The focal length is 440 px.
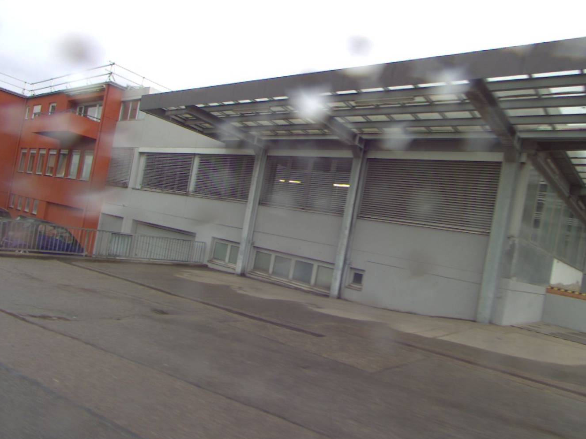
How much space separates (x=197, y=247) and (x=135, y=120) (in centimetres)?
935

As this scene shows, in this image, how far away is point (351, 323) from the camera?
29.3 feet

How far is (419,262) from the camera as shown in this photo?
12294 mm

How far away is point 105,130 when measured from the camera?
24.9 metres

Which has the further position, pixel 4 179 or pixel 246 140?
pixel 4 179

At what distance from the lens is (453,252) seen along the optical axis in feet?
38.4

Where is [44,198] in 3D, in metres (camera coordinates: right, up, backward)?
(-16.12, 1.29, -28.86)

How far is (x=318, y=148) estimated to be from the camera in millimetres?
15395

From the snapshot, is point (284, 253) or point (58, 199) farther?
point (58, 199)

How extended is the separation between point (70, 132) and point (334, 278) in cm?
1778

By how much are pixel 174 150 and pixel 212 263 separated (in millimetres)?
6249

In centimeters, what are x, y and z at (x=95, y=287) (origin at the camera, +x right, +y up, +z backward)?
(-421, -139, -935)

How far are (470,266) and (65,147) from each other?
84.2 feet

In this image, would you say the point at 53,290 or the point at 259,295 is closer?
the point at 53,290

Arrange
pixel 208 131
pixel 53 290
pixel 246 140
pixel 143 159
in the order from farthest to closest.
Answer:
pixel 143 159 → pixel 208 131 → pixel 246 140 → pixel 53 290

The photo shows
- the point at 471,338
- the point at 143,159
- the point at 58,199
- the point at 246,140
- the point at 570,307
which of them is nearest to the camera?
the point at 471,338

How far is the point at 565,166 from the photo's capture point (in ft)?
42.3

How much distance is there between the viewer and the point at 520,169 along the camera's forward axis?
1097 centimetres

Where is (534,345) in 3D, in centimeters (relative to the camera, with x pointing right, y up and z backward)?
(502, -253, -880)

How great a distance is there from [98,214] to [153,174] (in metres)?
5.23

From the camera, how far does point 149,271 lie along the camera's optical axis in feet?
47.2

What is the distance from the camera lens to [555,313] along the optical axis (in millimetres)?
13840

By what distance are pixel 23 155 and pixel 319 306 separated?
3132 cm
